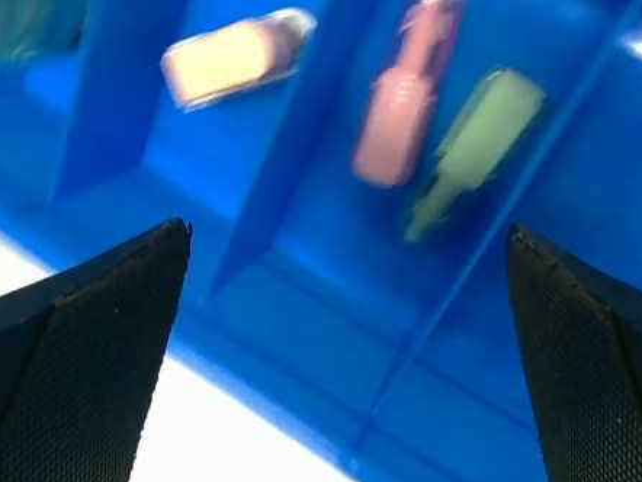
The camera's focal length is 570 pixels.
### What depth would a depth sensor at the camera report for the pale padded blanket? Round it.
Pale padded blanket not visible

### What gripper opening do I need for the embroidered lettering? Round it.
Embroidered lettering not visible

### Check whether the camera can see a deeper pink tube.
Yes

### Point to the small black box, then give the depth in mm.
Not in this picture

### Do you see a pale pink tube anywhere?
Yes

